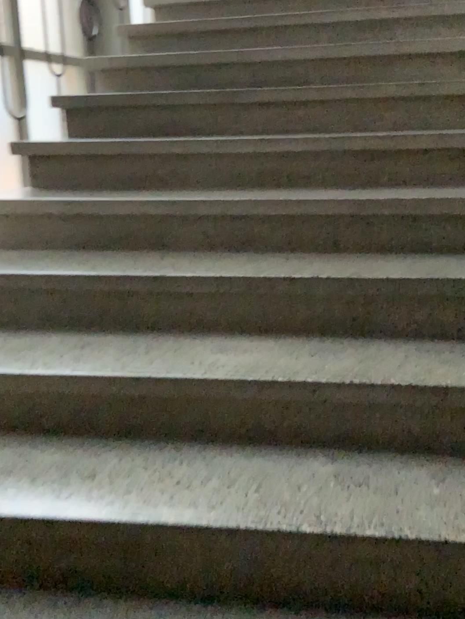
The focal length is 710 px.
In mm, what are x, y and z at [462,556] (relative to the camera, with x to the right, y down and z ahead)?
(391, 419, 1198)

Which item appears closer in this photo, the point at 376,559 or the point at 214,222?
the point at 376,559

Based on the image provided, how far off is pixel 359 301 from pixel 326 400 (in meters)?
0.35

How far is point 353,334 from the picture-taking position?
1.73m

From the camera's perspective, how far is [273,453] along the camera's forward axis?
1.51 m

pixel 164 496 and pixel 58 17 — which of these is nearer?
pixel 164 496

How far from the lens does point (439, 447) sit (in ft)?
4.84

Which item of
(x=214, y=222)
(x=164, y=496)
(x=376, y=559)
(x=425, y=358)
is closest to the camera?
(x=376, y=559)

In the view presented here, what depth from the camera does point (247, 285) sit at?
1.82 m

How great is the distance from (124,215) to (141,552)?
3.55 ft

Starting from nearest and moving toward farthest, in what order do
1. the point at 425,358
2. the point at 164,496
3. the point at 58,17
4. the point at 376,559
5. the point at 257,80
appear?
the point at 376,559 → the point at 164,496 → the point at 425,358 → the point at 257,80 → the point at 58,17

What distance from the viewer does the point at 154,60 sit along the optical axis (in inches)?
119

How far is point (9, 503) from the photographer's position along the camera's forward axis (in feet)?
4.39

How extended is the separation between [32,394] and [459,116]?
165 cm

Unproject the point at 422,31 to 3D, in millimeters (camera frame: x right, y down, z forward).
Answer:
(781, -1145, 2854)

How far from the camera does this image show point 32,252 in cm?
217

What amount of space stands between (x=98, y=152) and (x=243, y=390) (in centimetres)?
127

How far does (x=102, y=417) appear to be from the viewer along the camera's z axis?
5.26ft

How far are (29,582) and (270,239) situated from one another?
1.09 metres

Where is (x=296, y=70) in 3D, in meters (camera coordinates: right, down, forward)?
(0.25, -0.94, 2.76)

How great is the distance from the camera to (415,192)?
1.92 meters

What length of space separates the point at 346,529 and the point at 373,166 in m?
1.28

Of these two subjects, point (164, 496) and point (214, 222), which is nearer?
point (164, 496)
